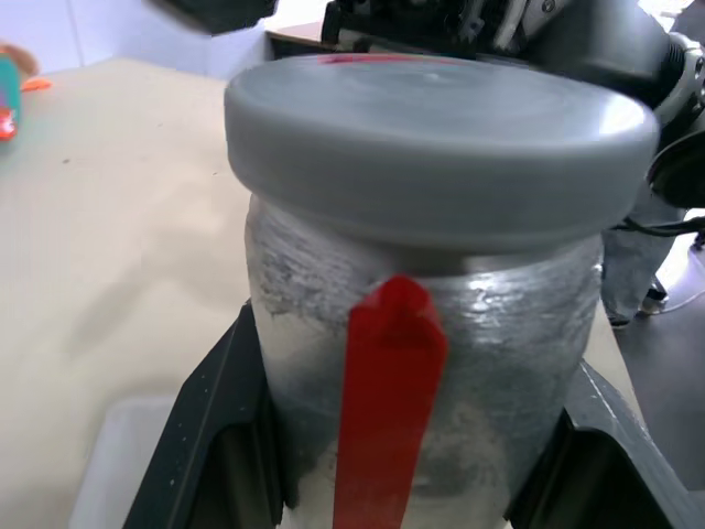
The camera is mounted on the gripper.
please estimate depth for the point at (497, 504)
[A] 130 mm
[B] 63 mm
B

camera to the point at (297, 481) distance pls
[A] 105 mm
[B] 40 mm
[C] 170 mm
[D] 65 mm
D

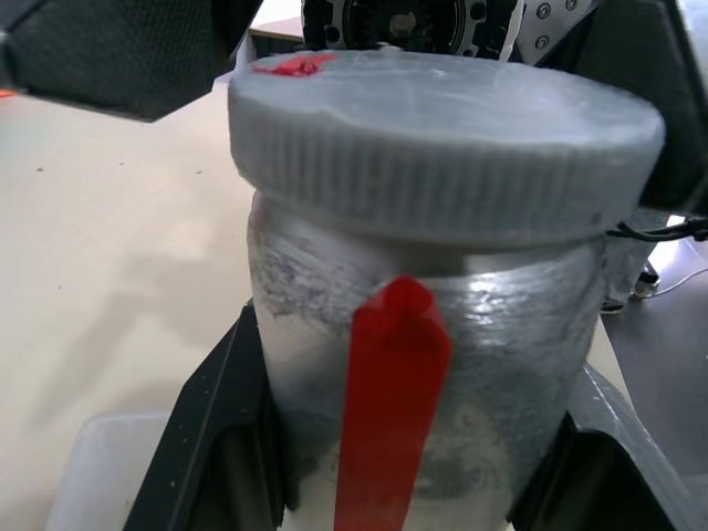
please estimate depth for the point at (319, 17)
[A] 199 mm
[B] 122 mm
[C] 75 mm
B

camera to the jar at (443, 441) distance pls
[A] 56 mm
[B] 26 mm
A

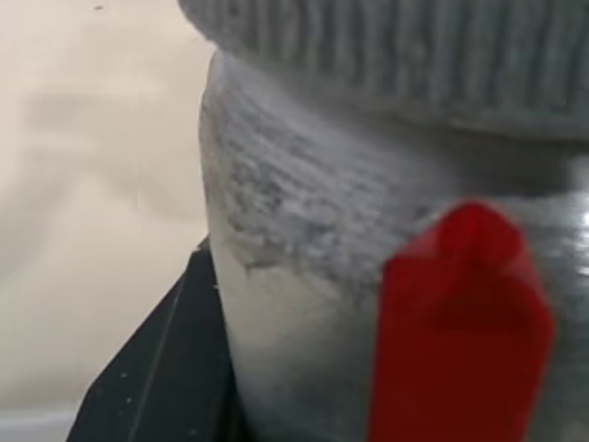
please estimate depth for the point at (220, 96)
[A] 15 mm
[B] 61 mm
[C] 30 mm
B

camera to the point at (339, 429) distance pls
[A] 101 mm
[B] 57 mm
B

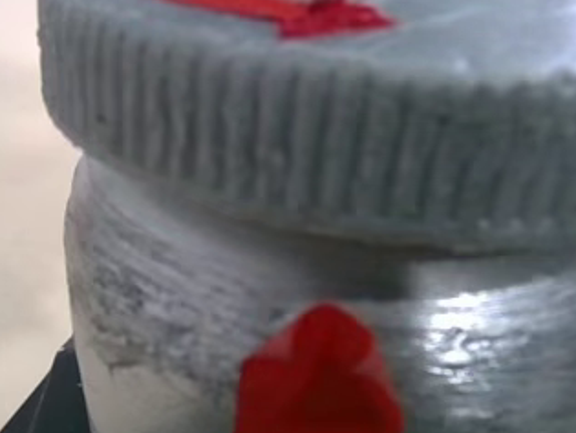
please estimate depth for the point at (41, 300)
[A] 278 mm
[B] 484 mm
A

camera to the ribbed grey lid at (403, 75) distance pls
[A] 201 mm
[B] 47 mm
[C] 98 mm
B

